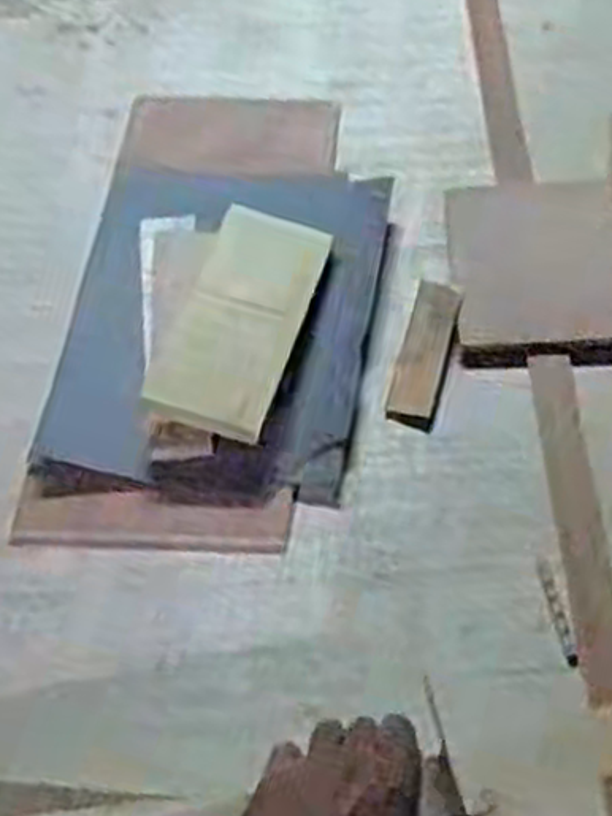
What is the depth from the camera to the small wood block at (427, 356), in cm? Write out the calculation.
Opposite edges: (444, 283), (403, 426)
Physical size across the view ~ 11.8 cm
Apparent size = sqrt((444 - 403)**2 + (426 - 283)**2) = 149 px
Focal length ~ 1110 px
Distance = focal length * physical size / apparent size = 1110 * 11.8 / 149 = 87.9 cm
